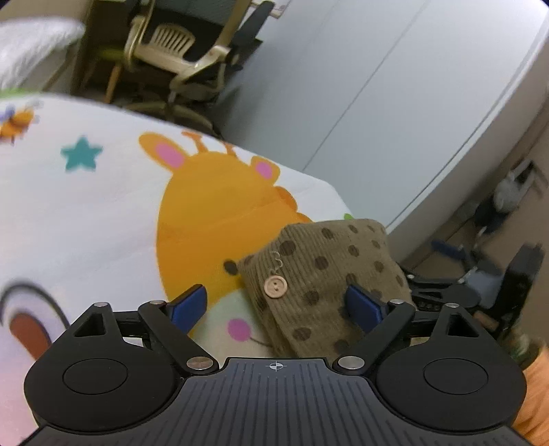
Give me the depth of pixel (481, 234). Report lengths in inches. Roughly 31.6 inches.
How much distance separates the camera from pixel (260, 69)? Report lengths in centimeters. Maybe 117.2 centimeters.
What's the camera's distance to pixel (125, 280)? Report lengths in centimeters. The camera is 15.6 centimeters from pixel (125, 280).
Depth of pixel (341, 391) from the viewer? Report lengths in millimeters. The camera is 51 millimeters from pixel (341, 391).
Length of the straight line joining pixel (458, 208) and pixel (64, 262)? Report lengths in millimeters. Looks like 1246 millimeters.
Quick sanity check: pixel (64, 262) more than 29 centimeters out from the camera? no
